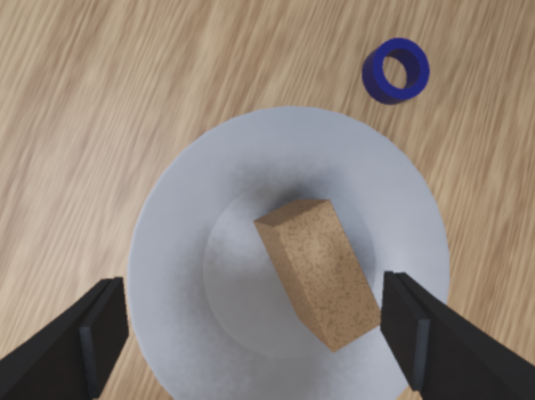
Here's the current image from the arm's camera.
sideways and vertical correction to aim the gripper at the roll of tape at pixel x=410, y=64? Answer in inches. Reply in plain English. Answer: 5.1 in right and 2.7 in up to line up with the roll of tape at pixel x=410, y=64.
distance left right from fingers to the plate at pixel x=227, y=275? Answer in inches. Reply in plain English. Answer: 0.7 in left, more or less.
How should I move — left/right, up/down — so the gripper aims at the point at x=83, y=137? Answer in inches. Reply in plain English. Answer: Needs 4.6 in left and 0.7 in up to point at the point at x=83, y=137.
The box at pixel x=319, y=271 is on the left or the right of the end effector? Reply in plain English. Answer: The box at pixel x=319, y=271? right.
